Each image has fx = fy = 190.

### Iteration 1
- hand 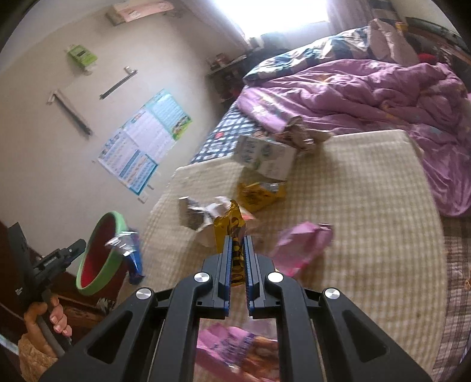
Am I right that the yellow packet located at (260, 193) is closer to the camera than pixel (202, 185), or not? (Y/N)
Y.
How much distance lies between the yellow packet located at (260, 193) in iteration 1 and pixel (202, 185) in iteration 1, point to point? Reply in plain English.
It comes to 168 mm.

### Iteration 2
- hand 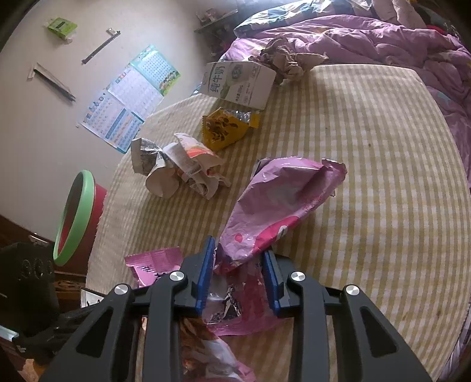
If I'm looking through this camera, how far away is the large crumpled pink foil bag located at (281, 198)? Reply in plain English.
112 mm from the camera.
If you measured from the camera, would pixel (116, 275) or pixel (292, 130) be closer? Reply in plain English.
Looks like pixel (292, 130).
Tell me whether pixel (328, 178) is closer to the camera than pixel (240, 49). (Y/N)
Y.
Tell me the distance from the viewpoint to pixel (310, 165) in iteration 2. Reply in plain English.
Its depth is about 107 mm.
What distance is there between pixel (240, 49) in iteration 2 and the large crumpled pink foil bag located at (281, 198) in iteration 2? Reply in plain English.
1397 mm or so.
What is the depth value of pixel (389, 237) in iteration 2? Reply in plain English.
Depth: 93 mm.
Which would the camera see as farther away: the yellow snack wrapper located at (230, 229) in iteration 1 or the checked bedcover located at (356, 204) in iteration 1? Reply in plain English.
It's the checked bedcover.
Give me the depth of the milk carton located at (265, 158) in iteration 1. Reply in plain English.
The depth is 266 mm.
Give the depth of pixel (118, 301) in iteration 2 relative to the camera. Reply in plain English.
54 mm or so.
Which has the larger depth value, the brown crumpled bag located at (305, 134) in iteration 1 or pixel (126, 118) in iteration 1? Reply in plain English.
I think pixel (126, 118) in iteration 1.
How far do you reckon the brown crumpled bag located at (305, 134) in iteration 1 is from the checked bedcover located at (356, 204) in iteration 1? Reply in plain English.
138 mm or so.
